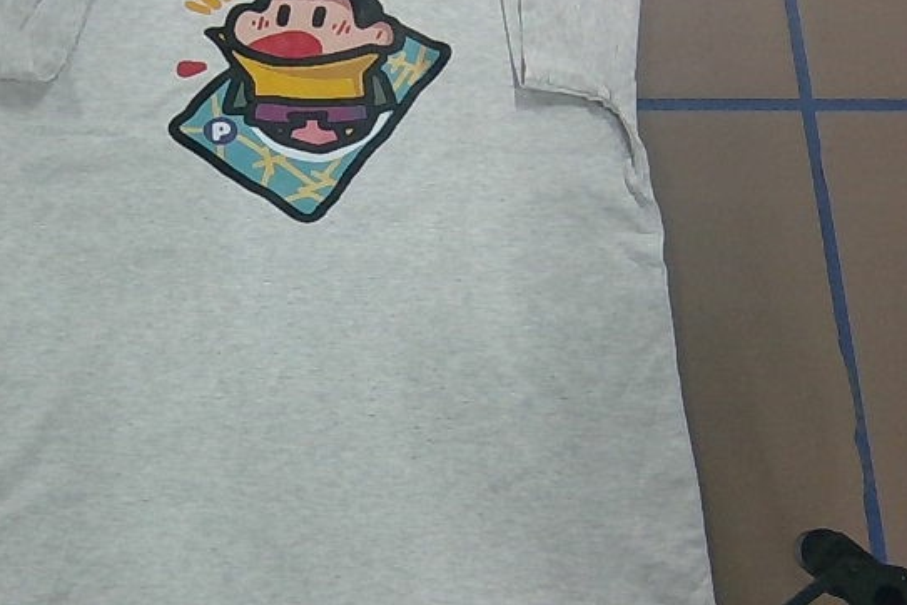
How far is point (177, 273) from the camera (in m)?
0.850
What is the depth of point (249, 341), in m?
0.829
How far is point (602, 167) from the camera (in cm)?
88.4
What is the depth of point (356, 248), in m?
0.855
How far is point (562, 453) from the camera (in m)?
0.804
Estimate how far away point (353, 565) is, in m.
0.778
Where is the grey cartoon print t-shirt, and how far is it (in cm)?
(294, 311), 83.9 cm
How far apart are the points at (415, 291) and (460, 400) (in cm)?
8.6
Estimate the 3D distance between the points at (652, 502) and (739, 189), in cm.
25.1
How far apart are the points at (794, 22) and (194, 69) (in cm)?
47.8
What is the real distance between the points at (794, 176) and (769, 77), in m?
0.083
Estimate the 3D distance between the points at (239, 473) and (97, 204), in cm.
22.7
